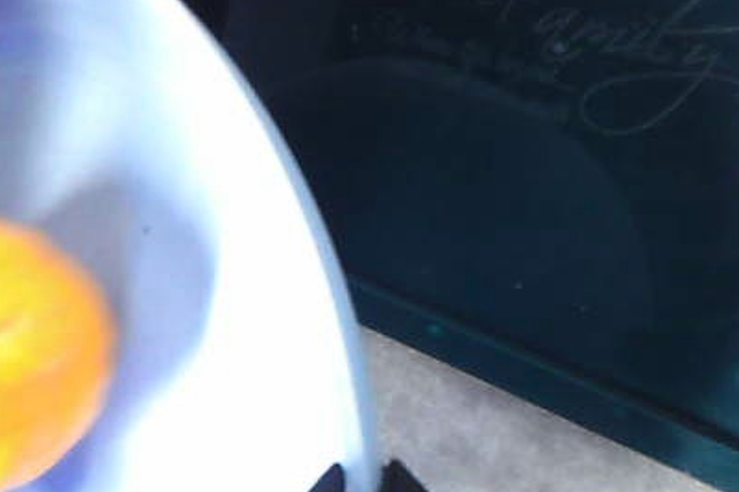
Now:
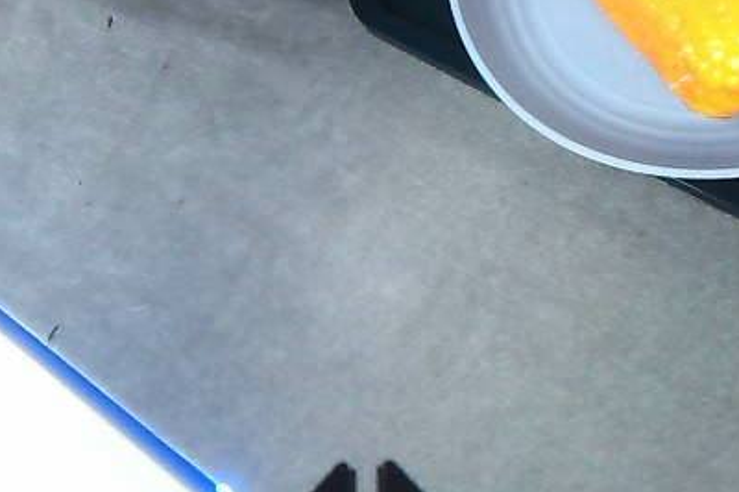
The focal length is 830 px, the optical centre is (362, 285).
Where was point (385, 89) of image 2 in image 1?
hidden
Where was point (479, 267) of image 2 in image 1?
out of view
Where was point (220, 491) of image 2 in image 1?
out of view
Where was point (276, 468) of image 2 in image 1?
out of view
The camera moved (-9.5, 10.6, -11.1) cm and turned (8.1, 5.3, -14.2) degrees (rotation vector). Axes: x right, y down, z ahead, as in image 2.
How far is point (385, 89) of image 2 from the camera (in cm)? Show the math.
Same point in image 1: hidden, so can't triangulate
Estimated depth ≈ 35.6 cm
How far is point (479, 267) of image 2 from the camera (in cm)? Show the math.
Same point in image 1: out of view, so can't triangulate
Estimated depth ≈ 32.9 cm
